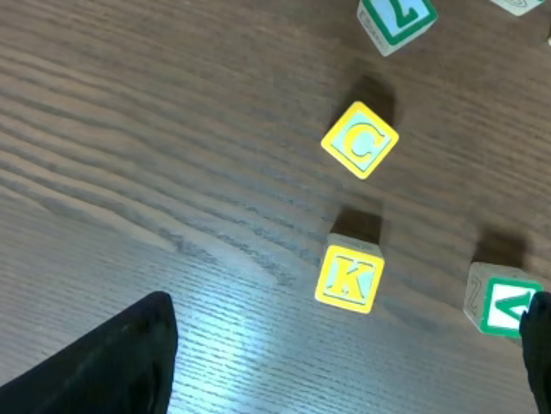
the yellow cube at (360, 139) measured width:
3.0 cm
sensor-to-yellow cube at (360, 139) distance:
24.0 cm
